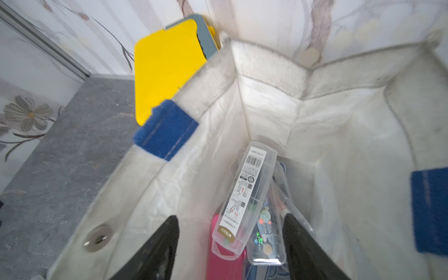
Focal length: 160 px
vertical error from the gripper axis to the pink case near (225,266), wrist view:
Down: 13.6 cm
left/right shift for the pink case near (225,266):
Left: 0.3 cm
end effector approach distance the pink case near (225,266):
4.5 cm
